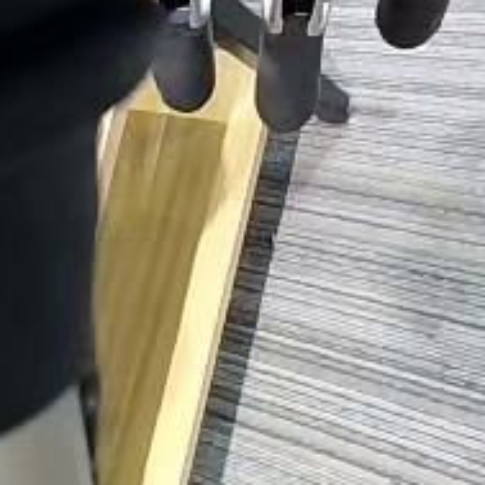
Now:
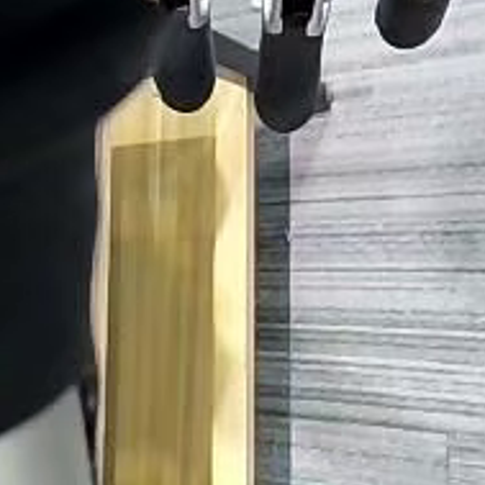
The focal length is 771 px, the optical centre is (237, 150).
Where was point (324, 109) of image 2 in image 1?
[333, 117]
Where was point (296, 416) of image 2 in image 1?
[240, 424]
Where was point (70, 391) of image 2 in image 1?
on the gripper
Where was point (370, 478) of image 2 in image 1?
out of view
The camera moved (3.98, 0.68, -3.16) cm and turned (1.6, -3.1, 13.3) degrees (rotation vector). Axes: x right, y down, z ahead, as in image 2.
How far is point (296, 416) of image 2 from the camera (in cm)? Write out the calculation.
In image 1: (240, 424)
Lens distortion: small
Corrected for the turn = (240, 424) rotated by (-1.6, 3.1, -13.3) degrees = (348, 436)
Disparity in x = 348 − 296 = 52 px
Pixels from centre = 348 − 237 = 111 px
Depth = (focal length × move right − pixels from centre × move ahead) ÷ disparity = (771 × 3.98 − 111 × (-3.16)) ÷ 52 = (3068.58 − (-350.76)) ÷ 52 = 3419.34 ÷ 52 = 65.8 cm
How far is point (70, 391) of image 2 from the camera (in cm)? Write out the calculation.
In image 1: it moves with the camera, so can't triangulate
Estimated depth ≈ 6.6 cm
